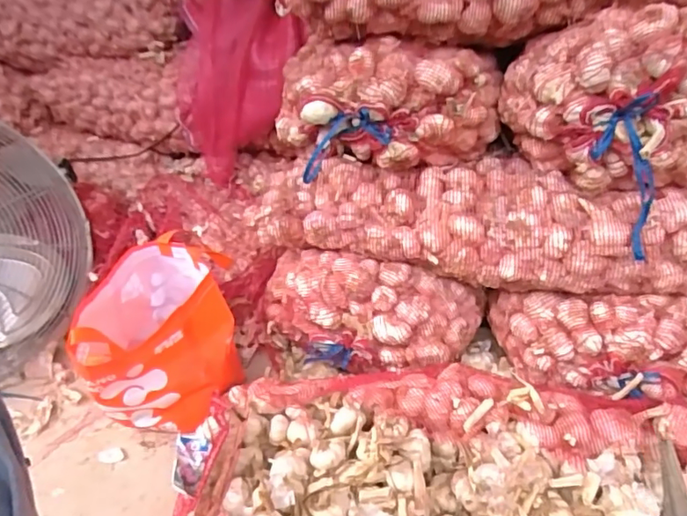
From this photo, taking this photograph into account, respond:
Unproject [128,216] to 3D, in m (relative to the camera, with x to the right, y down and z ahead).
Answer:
(-0.452, -0.088, 1.105)

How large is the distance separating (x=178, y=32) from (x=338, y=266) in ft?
2.47

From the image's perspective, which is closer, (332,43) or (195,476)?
(195,476)

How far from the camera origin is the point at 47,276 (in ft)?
3.33

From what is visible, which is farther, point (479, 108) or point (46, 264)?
point (46, 264)

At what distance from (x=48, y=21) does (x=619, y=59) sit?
3.954 feet

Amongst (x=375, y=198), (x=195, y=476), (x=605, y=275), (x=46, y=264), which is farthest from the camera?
(x=46, y=264)

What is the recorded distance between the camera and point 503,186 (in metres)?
0.80

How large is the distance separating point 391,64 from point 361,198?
0.672ft

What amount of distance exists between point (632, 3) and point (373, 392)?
63.4cm

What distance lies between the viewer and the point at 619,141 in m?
0.69

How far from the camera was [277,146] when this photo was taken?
3.861ft

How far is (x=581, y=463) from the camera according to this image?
625mm

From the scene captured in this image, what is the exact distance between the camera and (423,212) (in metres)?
0.80

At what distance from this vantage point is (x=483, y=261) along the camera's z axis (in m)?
0.80

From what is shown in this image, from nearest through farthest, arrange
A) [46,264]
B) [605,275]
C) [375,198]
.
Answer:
[605,275] < [375,198] < [46,264]

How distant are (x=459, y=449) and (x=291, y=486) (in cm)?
22.5

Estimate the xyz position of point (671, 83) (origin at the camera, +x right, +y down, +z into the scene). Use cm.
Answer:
(40.6, -21.6, 64.4)

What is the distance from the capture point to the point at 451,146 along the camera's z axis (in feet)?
2.65

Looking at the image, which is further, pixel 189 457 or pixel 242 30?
pixel 242 30

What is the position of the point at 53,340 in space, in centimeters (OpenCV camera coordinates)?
(-57.2, 16.2, 103.6)

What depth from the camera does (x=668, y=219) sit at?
70.5 cm

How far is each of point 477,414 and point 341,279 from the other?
1.008ft
